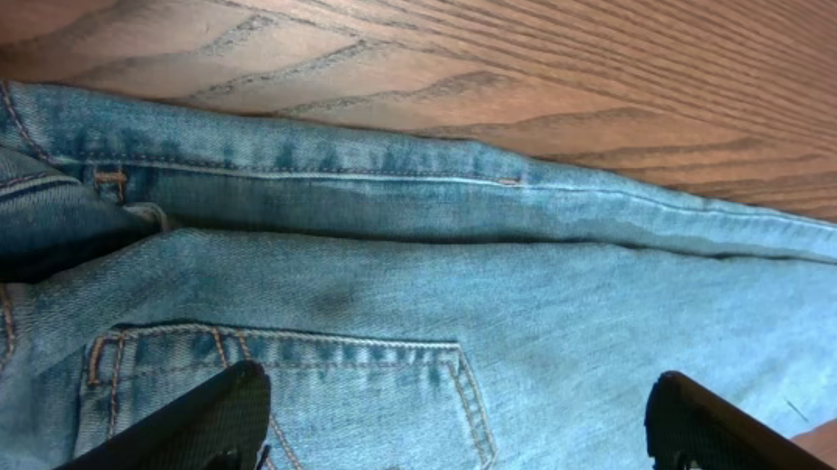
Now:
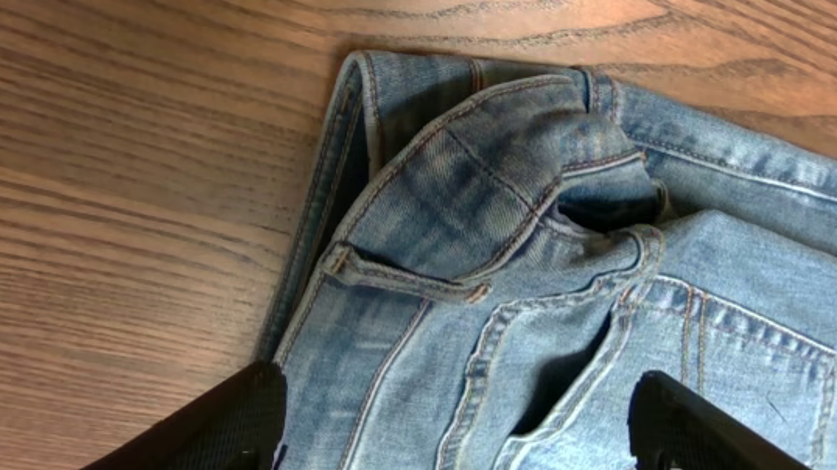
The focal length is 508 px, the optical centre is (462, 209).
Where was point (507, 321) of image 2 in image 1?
hidden
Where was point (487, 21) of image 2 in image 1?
[143, 80]
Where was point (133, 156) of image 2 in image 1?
out of view
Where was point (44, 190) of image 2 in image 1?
out of view
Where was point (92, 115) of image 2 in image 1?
out of view
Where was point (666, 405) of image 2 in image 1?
on the gripper
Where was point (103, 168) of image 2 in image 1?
out of view
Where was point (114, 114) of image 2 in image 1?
out of view
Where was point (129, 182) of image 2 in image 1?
out of view
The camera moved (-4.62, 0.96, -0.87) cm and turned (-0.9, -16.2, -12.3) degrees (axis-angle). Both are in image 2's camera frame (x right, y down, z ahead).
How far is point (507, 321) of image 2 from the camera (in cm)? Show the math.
Match in image 1: hidden, so can't triangulate
Depth: about 17.6 cm
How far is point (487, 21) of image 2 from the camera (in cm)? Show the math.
Match in image 1: (143, 80)
Lens distortion: small
Corrected for the turn = (143, 80) rotated by (0.9, 16.2, 12.3) degrees = (345, 43)
Parallax in x = 345 - 487 = -142 px
Pixels from centre = 345 - 462 = -117 px
Depth = (focal length * move right - pixels from centre * move ahead) / parallax = (508 * (-4.62) - (-117) * (-0.87)) / (-142) = (-2346.96 - 101.79) / (-142) = -2448.75 / (-142) = 17.2 cm
